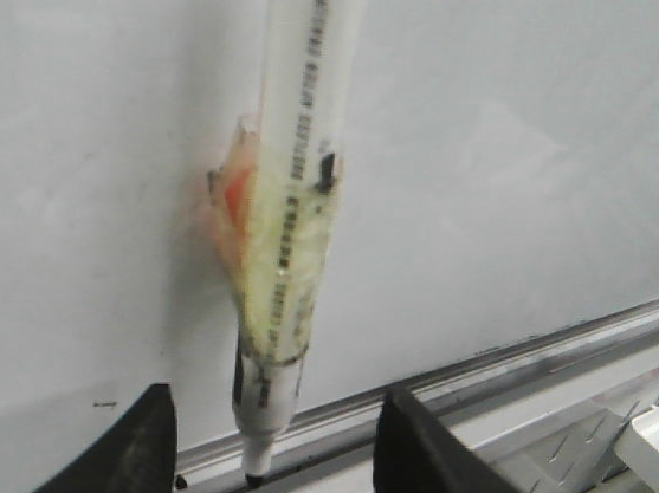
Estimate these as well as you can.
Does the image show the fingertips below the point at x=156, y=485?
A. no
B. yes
A.
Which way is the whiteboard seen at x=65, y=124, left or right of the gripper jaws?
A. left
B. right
A.
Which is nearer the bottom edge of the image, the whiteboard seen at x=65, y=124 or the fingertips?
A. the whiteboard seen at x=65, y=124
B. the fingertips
B.
